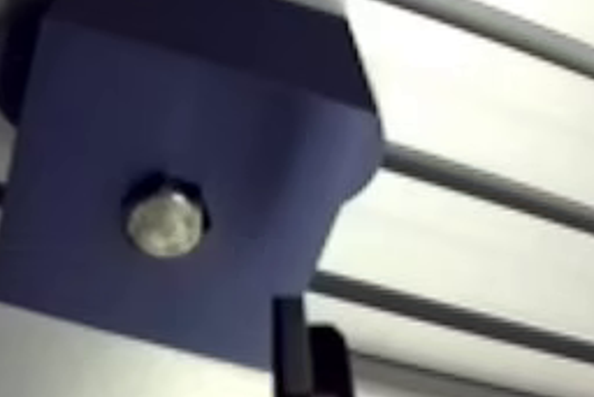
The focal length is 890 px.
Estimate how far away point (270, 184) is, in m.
0.199
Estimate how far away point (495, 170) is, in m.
0.274
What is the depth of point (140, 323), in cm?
21.8
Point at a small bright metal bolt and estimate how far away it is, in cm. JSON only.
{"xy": [168, 224], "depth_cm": 20.0}
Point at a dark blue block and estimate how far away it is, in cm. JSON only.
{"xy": [196, 84], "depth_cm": 18.8}
